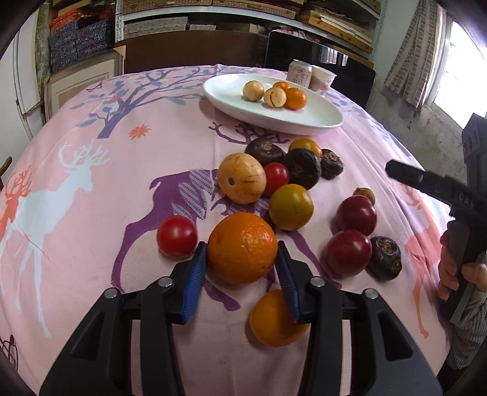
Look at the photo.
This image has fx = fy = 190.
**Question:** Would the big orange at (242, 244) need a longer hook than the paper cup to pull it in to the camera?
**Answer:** no

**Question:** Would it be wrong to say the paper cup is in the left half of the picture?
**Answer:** yes

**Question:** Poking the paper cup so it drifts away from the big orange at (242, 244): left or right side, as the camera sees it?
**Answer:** left

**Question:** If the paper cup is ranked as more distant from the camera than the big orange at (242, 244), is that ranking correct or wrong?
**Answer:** correct

